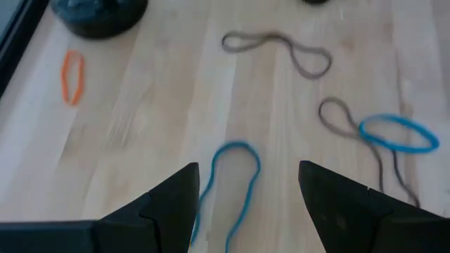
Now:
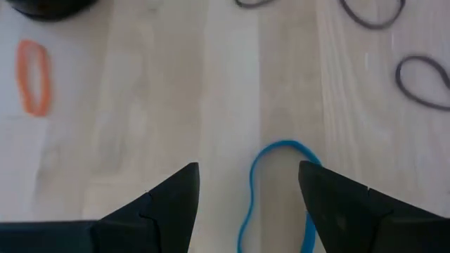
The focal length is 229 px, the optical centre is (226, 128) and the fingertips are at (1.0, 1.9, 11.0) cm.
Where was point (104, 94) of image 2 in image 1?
[121, 95]
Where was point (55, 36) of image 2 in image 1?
[93, 50]
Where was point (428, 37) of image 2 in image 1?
[343, 88]
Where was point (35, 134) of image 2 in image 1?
[66, 118]
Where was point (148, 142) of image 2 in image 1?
[148, 132]
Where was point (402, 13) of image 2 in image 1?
[329, 70]
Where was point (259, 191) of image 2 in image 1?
[217, 175]
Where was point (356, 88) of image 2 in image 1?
[293, 114]
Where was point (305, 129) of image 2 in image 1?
[255, 137]
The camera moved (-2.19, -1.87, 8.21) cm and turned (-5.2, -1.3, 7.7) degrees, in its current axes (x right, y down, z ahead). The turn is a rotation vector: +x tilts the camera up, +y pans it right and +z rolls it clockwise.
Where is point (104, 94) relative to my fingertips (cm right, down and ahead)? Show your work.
Same point in image 1: (121, 95)
Lens distortion: small
Corrected for the turn = (121, 95) rotated by (5.2, 1.3, -7.7) degrees = (121, 88)
Disparity in x = 121 - 104 = 17 px
Pixels from centre = 121 - 226 = -105 px
Depth = (focal length * move right - pixels from centre * move ahead) / disparity = (229 * (-2.19) - (-105) * 8.21) / 17 = (-501.51 - (-862.05)) / 17 = 360.54 / 17 = 21.2 cm
Right of the camera: about -11.5 cm
Down from the camera: about -3.2 cm
Offset = (right, down, depth) - fingertips = (-11.5, -3.2, 21.2) - (1.0, 1.9, 11.0) = (-12.5, -5.1, 10.2) cm
Between the fingers? no
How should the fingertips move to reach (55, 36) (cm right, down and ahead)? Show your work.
Same point in image 1: (93, 50)
Lens distortion: small
Corrected for the turn = (93, 50) rotated by (5.2, 1.3, -7.7) degrees = (85, 46)
Disparity in x = 85 - 55 = 30 px
Pixels from centre = 85 - 226 = -141 px
Depth = (focal length * move right - pixels from centre * move ahead) / disparity = (229 * (-2.19) - (-141) * 8.21) / 30 = (-501.51 - (-1157.61)) / 30 = 656.1 / 30 = 21.9 cm
Right of the camera: about -16.6 cm
Down from the camera: about -9.0 cm
Offset = (right, down, depth) - fingertips = (-16.6, -9.0, 21.9) - (1.0, 1.9, 11.0) = (-17.6, -10.9, 10.9) cm
Between the fingers? no
